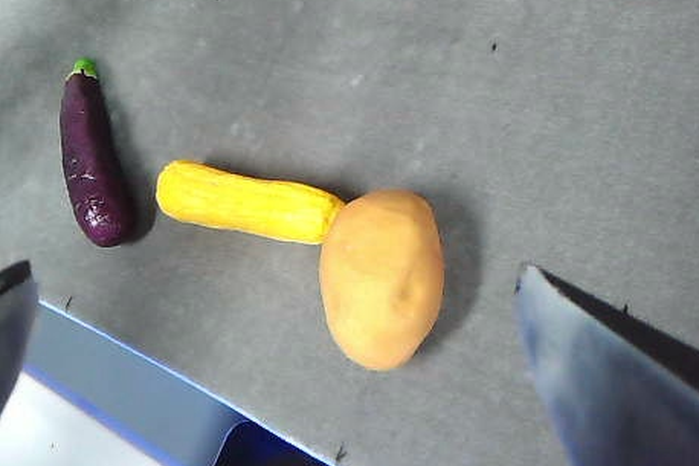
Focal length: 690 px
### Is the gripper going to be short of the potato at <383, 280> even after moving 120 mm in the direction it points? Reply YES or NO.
YES.

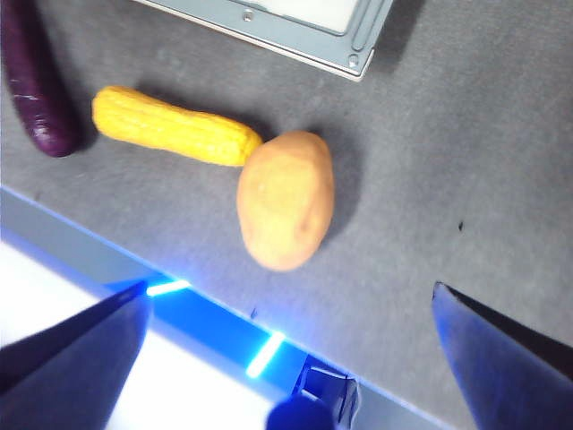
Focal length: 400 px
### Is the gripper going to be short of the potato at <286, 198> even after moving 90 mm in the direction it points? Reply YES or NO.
YES.

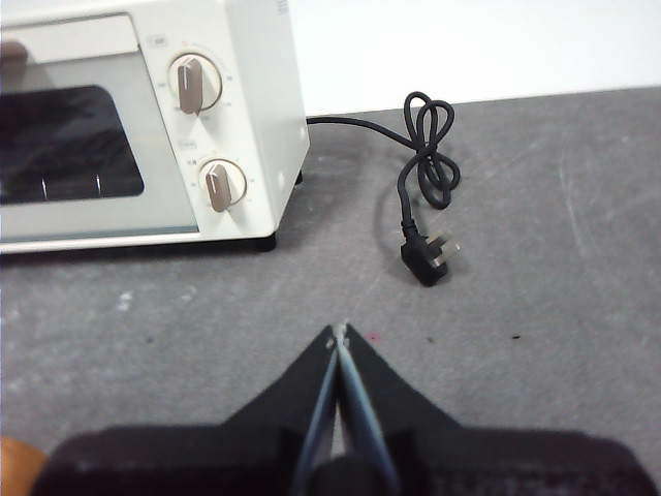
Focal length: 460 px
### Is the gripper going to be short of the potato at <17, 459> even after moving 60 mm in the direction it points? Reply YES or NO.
NO.

